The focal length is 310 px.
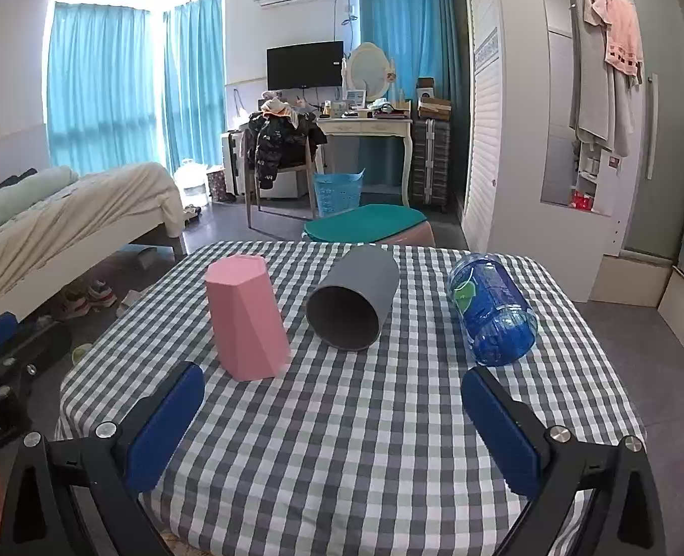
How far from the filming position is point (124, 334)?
29.6 centimetres

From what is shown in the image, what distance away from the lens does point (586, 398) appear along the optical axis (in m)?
0.206

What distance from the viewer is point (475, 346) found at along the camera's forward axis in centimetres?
24.7

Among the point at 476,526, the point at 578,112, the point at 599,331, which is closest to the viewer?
the point at 476,526

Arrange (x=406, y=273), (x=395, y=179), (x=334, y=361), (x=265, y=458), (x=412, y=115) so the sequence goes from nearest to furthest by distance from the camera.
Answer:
(x=265, y=458) < (x=334, y=361) < (x=406, y=273) < (x=412, y=115) < (x=395, y=179)

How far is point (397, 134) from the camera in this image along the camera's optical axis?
207.9 cm

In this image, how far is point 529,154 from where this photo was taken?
3.174 ft

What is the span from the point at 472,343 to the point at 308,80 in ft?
9.210

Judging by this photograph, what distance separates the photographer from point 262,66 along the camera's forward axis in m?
2.417

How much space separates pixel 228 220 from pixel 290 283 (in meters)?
2.088

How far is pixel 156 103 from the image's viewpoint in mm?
2740

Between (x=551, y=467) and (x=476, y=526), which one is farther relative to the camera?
(x=476, y=526)

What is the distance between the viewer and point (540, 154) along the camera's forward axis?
0.951m

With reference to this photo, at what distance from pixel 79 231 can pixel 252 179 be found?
1.493m

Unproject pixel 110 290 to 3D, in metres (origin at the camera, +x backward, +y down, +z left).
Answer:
(-1.248, 0.065, 1.166)

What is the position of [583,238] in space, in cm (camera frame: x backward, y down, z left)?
(-103.7, -16.8, -105.1)

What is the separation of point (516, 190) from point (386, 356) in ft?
3.565

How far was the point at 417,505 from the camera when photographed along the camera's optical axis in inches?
5.97

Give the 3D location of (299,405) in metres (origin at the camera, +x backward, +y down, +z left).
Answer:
(-0.232, 0.102, 0.034)

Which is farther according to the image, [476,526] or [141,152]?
[141,152]

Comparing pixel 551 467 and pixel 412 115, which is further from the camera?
pixel 412 115

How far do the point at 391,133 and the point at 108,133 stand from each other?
109.88 inches

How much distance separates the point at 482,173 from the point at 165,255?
1885 millimetres
